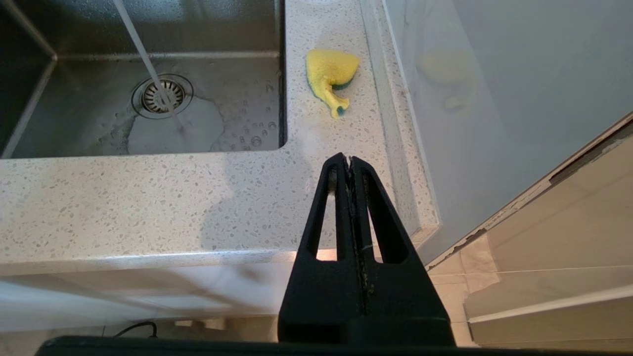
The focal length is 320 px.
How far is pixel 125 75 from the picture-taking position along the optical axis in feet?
2.15

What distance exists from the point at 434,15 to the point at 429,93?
59mm

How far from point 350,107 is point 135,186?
0.754 ft

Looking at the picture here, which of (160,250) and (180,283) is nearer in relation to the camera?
(160,250)

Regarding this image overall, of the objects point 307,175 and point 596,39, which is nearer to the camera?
point 596,39

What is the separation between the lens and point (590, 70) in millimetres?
120

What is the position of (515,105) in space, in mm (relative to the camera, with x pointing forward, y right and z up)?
(163, 101, 38)

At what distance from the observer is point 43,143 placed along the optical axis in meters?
0.57

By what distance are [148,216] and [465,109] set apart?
0.27 m

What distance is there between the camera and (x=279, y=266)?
0.32m

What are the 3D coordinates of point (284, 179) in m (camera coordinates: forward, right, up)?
(0.307, -0.032, -0.001)

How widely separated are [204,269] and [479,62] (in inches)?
11.52

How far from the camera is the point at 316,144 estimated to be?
32.8 centimetres

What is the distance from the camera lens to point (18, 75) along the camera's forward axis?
588mm

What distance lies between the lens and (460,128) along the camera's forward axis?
0.726 feet

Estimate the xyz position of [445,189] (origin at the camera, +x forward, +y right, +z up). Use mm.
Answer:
(250, 99, -9)

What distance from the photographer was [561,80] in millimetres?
133

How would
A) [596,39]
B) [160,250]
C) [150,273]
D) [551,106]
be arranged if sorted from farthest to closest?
[150,273], [160,250], [551,106], [596,39]

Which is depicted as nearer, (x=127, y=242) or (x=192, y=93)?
(x=127, y=242)

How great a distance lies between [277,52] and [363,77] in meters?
0.39

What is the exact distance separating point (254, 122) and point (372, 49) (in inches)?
11.68

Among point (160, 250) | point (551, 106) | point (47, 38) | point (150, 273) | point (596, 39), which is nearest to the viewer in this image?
point (596, 39)

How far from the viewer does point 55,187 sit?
0.29 meters
